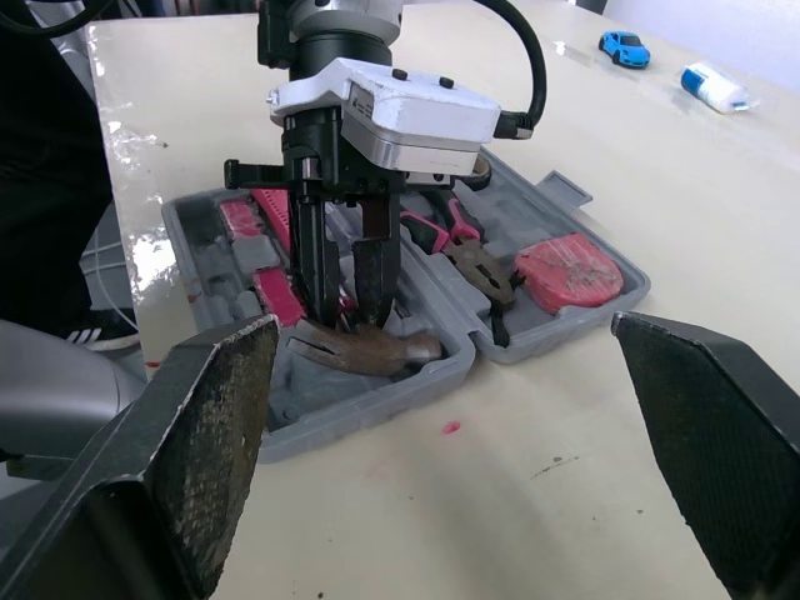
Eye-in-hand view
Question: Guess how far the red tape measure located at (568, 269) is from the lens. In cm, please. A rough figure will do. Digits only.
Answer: 29

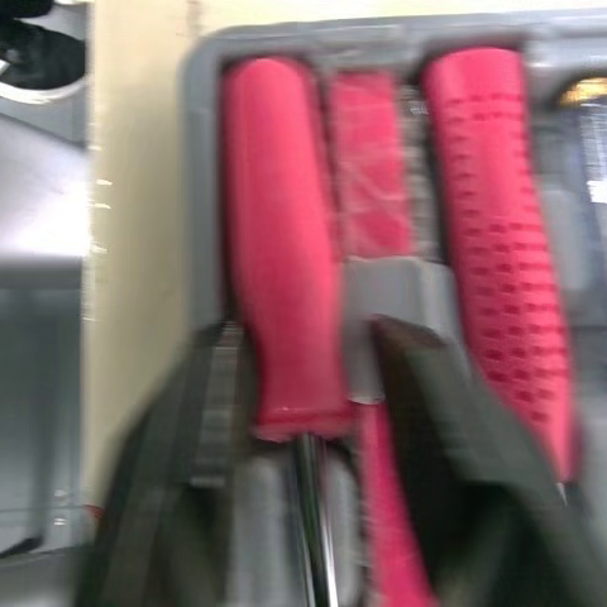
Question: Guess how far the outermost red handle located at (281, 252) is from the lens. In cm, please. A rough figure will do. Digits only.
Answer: 10

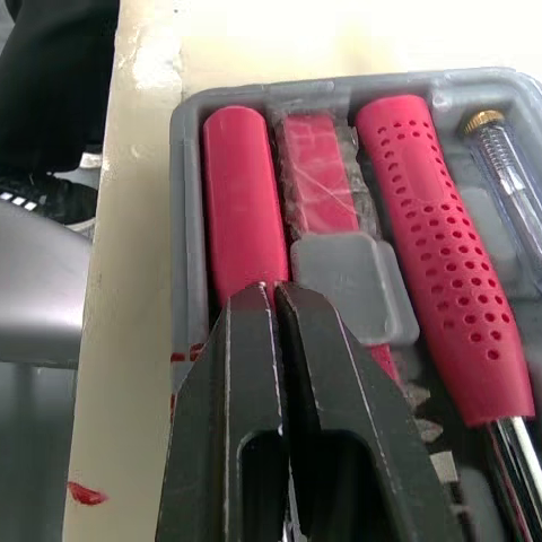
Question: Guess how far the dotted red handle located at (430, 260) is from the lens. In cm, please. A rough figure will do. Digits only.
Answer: 11

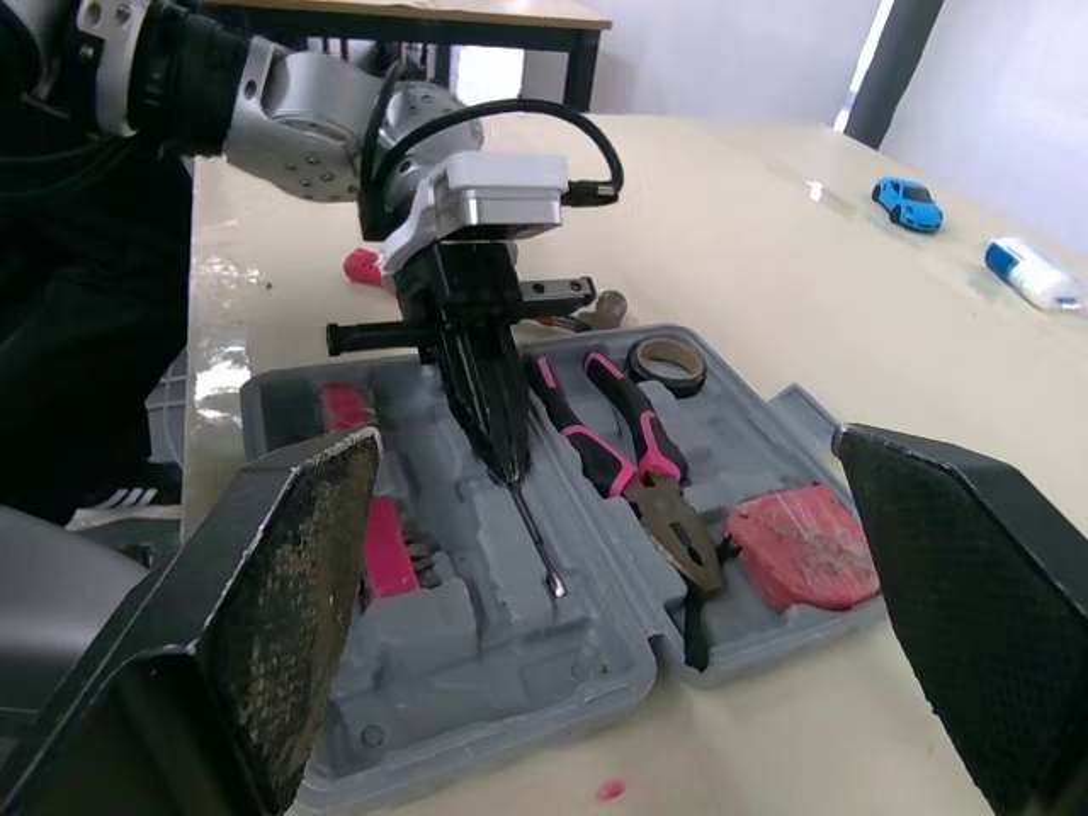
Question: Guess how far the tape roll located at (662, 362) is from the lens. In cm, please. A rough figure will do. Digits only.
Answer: 35

